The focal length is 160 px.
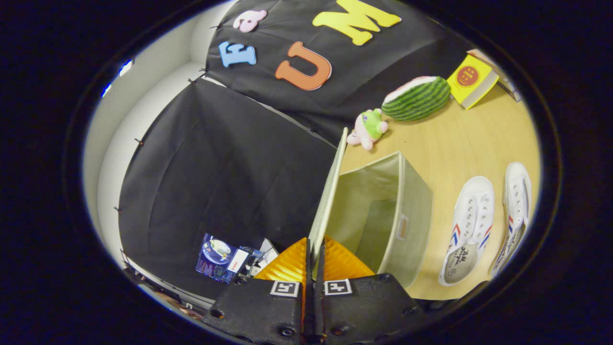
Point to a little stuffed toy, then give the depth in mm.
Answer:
[368,128], 581 mm

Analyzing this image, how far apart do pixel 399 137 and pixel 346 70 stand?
0.479 metres

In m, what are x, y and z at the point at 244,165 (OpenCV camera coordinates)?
(-0.459, -0.102, 0.999)

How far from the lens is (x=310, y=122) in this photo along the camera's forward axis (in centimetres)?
109.2

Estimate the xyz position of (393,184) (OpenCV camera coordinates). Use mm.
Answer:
(198, 17, 347)

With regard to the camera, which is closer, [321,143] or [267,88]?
[267,88]

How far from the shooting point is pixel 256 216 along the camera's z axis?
3.444 ft

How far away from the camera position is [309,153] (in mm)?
1121

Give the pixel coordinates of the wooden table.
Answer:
(459, 139)

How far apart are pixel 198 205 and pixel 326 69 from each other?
1.271 meters

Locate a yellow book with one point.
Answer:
(471, 80)

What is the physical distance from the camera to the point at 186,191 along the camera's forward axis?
0.845 metres

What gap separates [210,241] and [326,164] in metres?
1.020

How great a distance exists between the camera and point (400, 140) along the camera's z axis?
1.601 feet

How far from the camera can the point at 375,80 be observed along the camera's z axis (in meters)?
0.583

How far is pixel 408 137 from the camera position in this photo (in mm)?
451

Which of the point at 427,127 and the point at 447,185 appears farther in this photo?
the point at 427,127

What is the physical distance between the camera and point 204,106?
849mm

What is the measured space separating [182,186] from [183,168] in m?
0.144

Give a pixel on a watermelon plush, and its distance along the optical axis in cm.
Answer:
[415, 97], 35.3 cm

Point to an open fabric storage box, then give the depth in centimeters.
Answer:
(407, 206), 20.7 centimeters

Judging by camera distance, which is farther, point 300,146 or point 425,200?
point 300,146
